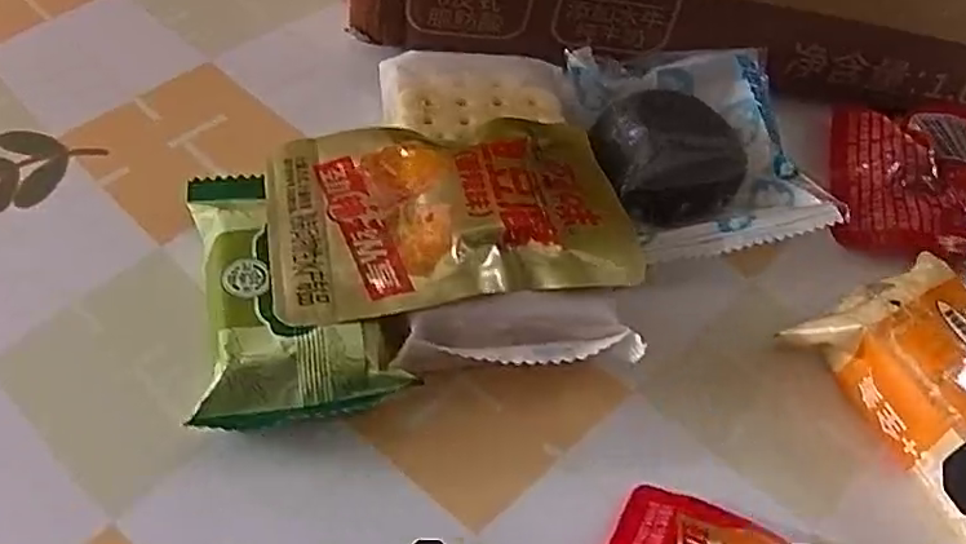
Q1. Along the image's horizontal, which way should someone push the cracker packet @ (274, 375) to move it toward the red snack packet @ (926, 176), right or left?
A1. right

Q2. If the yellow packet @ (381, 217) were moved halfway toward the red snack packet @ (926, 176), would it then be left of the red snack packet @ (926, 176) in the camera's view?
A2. yes

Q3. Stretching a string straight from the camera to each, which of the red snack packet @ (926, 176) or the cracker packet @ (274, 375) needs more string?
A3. the red snack packet

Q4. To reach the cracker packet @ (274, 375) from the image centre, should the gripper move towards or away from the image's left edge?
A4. towards

